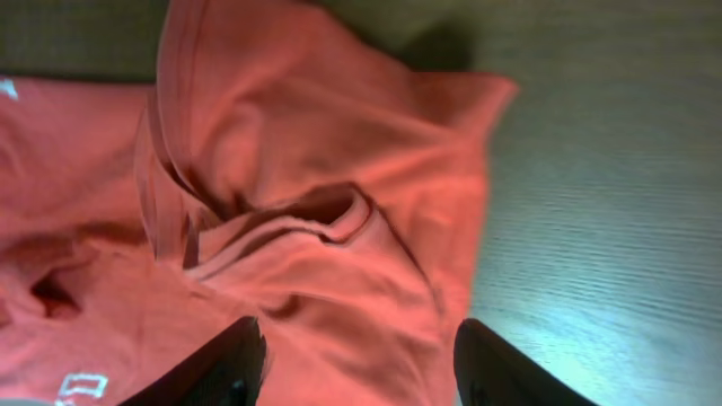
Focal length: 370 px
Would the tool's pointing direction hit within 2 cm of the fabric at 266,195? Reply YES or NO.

NO

